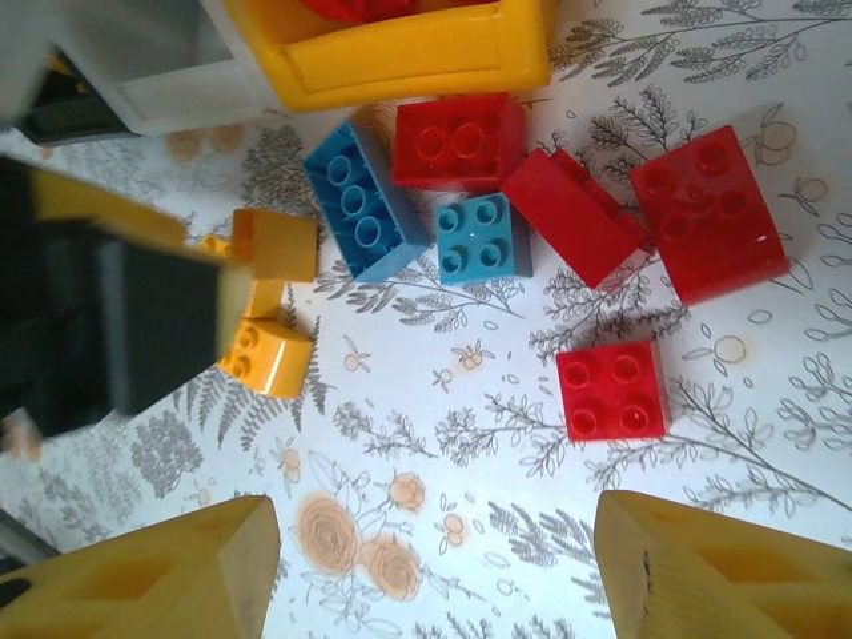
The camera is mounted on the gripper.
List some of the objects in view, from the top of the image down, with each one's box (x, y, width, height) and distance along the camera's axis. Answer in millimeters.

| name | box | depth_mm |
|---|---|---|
| yellow toy brick | [225, 0, 330, 110] | 205 |
| white plastic bin | [56, 0, 224, 134] | 296 |
| red toy brick | [394, 93, 132, 100] | 195 |
| blue toy brick | [305, 122, 126, 160] | 226 |
| red toy brick | [631, 126, 158, 179] | 155 |
| red toy brick | [501, 149, 139, 139] | 168 |
| red toy brick | [551, 149, 100, 103] | 170 |
| blue toy brick | [437, 193, 95, 91] | 196 |
| yellow toy brick | [232, 209, 86, 73] | 235 |
| red toy brick | [556, 341, 115, 101] | 172 |

